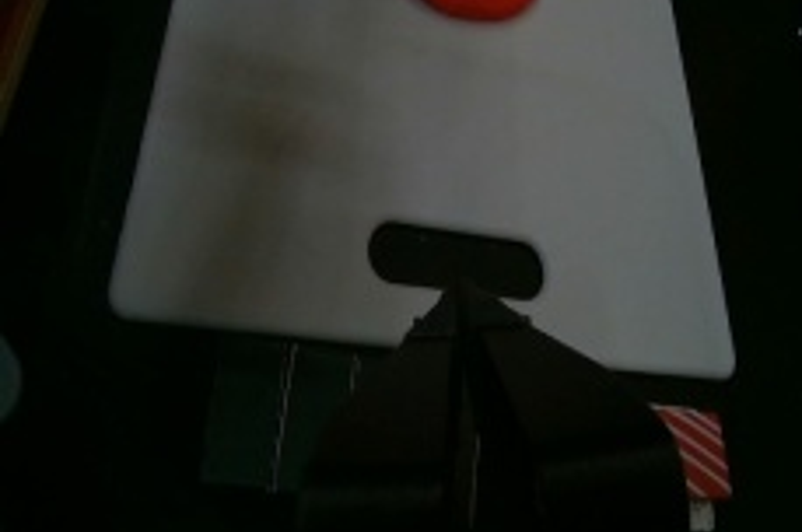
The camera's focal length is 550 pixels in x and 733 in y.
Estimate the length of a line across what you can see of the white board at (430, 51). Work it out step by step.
Real span ~ 27.4 cm
Opposite edges: (170, 25), (686, 78)
Span in pixels = sqrt((686 - 170)**2 + (78 - 25)**2) = 519 px
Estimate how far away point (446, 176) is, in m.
0.261
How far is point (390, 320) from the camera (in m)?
0.234
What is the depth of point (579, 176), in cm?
28.0
